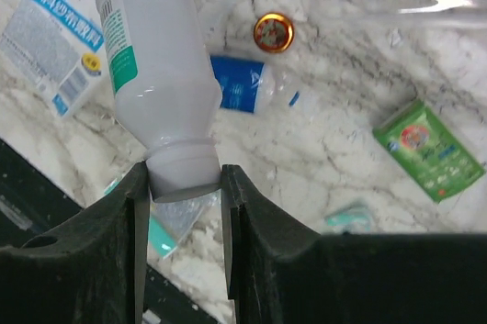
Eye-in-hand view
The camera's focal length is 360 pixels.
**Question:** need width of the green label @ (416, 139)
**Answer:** Roughly 32 mm.

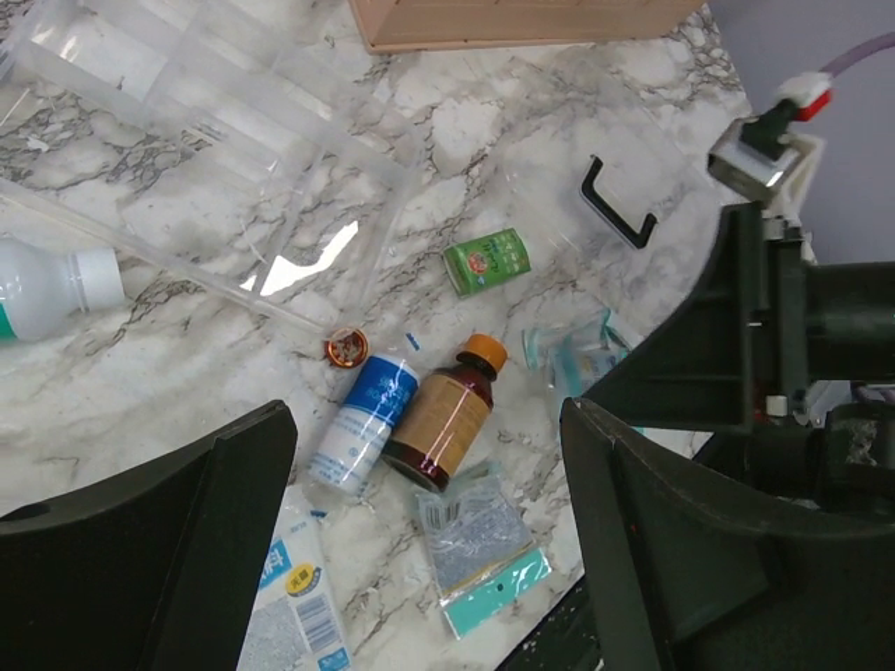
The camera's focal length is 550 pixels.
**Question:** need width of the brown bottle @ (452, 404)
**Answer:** Roughly 42 mm.

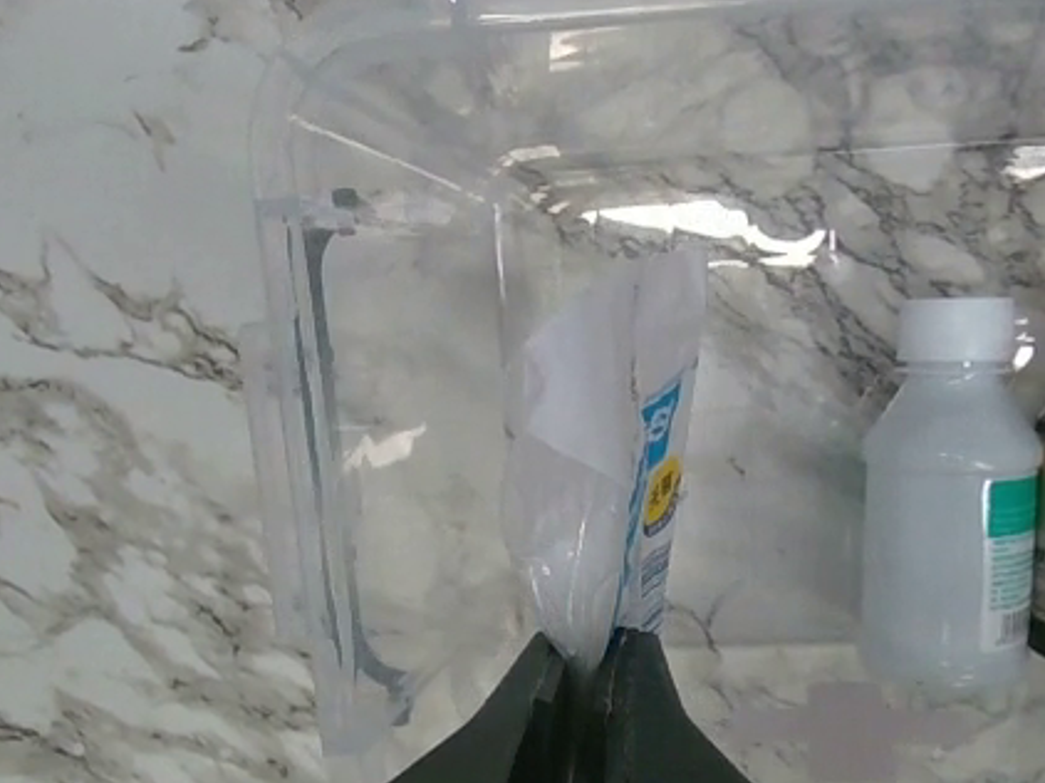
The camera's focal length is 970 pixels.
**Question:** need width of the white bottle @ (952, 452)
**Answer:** Roughly 42 mm.

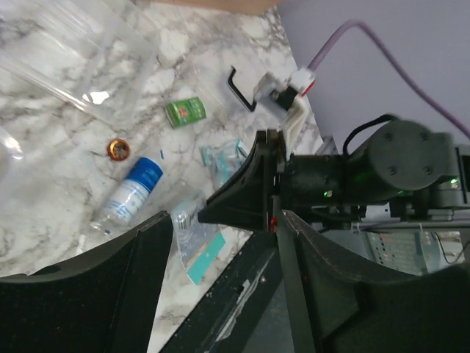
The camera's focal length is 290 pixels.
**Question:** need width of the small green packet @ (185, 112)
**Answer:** Roughly 32 mm.

